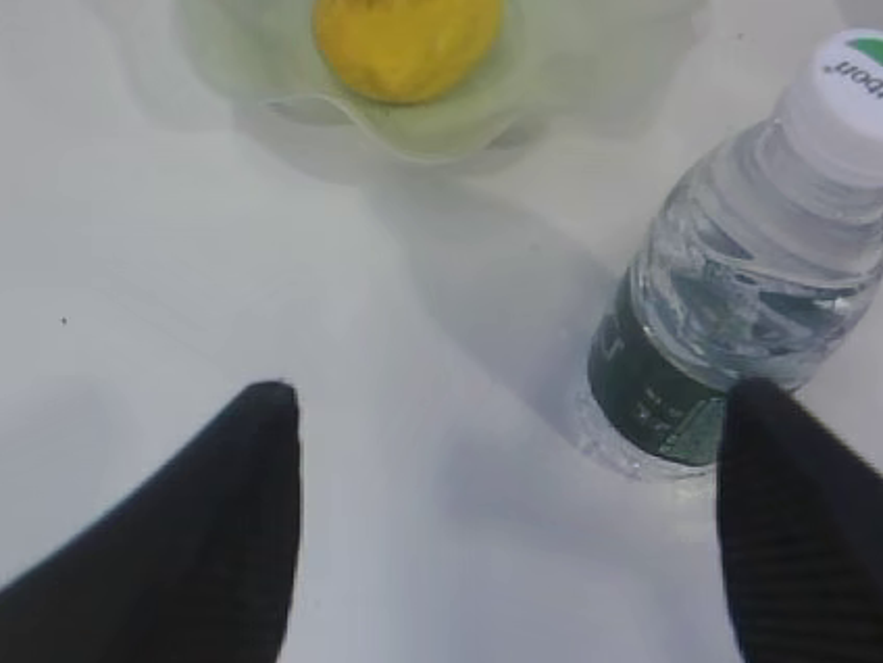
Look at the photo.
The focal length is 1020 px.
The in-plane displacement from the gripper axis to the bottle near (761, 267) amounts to 6.0 centimeters right and 3.0 centimeters down.
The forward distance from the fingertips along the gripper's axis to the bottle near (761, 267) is 12.1 centimeters.
